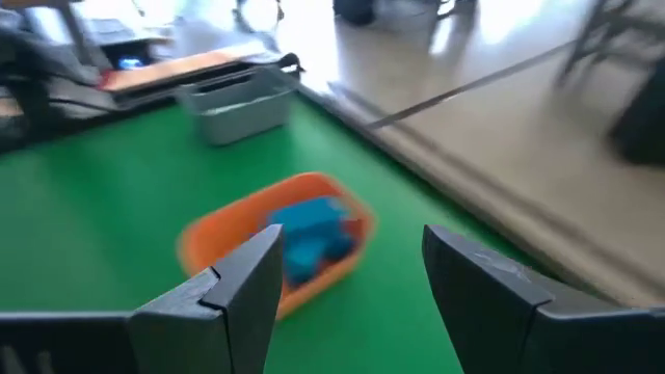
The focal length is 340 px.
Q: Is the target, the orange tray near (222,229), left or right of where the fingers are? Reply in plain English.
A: Left, no doubt.
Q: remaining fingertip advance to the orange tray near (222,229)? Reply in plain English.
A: Close to 185 millimetres.
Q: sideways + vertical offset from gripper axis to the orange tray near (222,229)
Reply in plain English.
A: Move the gripper 111 millimetres left and 94 millimetres down.
